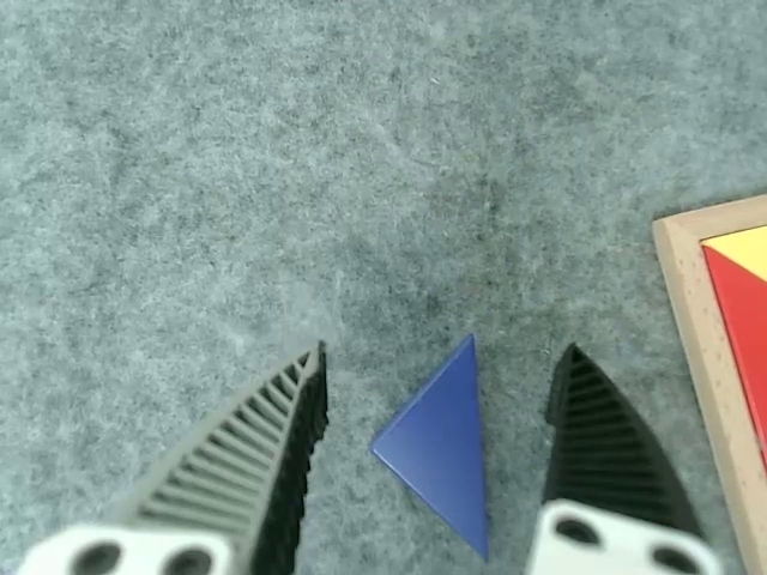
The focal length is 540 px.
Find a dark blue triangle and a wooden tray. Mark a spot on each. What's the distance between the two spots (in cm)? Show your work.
Dark blue triangle: at (440, 449), depth: about 16.5 cm
Wooden tray: at (686, 288), depth: about 17.3 cm
Difference across the image: about 9.3 cm
Depth difference = 17.3 - 16.5 = 0.8 cm
Straight-line distance = sqrt(difference across the image^2 + depth difference^2) = sqrt(9.3^2 + 0.8^2) = 9.3 cm
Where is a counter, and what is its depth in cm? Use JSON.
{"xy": [239, 144], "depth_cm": 18.4}
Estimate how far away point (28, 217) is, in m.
0.177
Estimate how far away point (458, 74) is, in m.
0.189
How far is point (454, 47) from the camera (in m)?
0.190
